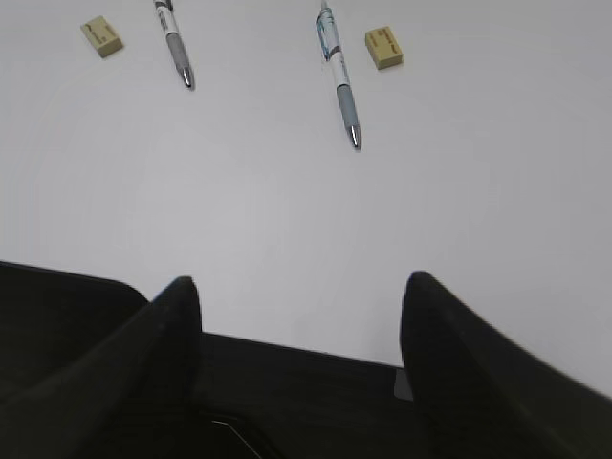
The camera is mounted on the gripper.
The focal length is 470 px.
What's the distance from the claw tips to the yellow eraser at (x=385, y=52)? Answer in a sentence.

The distance from the fingertips to the yellow eraser at (x=385, y=52) is 30.9 centimetres.

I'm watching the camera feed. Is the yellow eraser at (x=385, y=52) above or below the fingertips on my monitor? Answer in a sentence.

In the picture, the yellow eraser at (x=385, y=52) is above the fingertips.

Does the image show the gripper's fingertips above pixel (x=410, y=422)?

Yes.

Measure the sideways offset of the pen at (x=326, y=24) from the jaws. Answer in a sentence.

Measured sideways from the fingers, the position of the pen at (x=326, y=24) is 2.6 centimetres to the right.

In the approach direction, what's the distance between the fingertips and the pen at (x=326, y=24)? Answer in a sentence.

Depth-wise, along the approach, the pen at (x=326, y=24) lies in front of the fingers by 32.7 centimetres.

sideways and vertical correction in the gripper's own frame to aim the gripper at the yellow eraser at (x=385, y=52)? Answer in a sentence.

To center the yellow eraser at (x=385, y=52) on the tool axis, the gripper moves 7.3 centimetres to the right and 3.3 centimetres up.

